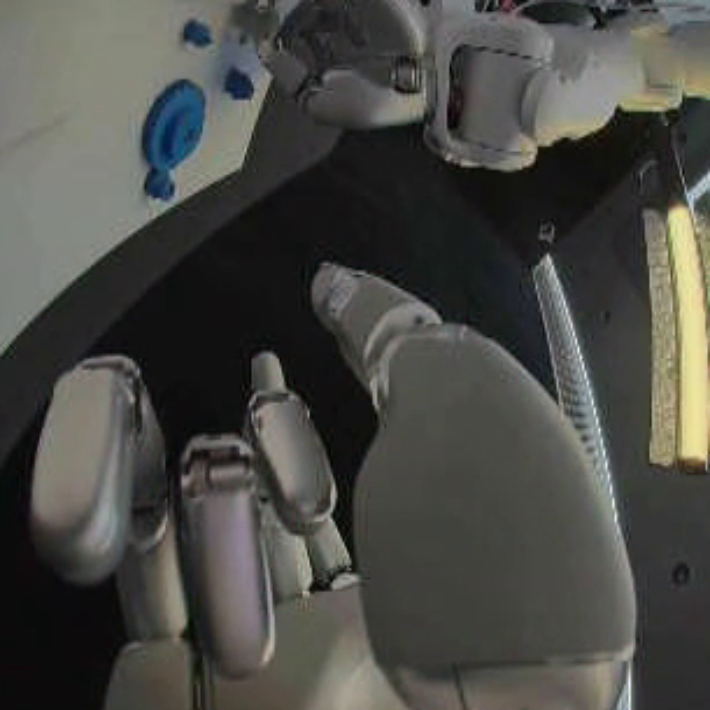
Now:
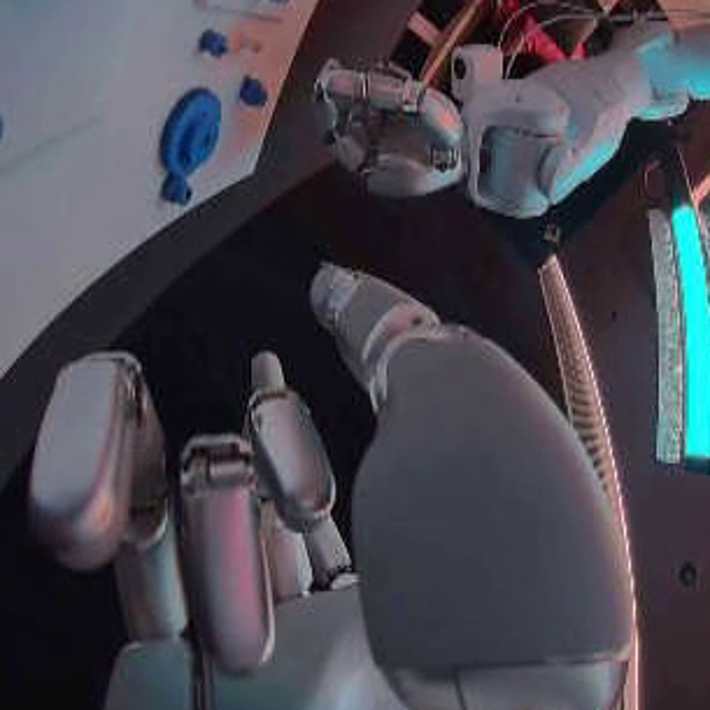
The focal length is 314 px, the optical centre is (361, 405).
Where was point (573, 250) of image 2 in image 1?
[568, 251]
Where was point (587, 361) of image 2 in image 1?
[580, 362]
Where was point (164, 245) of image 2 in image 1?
[148, 243]
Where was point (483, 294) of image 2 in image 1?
[476, 294]
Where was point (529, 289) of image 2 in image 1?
[524, 290]
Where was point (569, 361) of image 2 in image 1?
[562, 362]
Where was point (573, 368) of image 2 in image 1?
[566, 369]
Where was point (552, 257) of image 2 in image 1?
[546, 257]
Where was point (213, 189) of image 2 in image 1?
[197, 186]
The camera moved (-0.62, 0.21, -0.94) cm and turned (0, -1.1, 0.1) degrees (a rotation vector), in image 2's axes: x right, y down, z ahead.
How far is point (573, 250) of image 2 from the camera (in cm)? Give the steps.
In image 1: (568, 251)
Lens distortion: too large to triangulate
Depth ≈ 216.1 cm
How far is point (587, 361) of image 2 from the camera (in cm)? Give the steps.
In image 1: (580, 362)
Lens distortion: too large to triangulate
Depth ≈ 166.6 cm
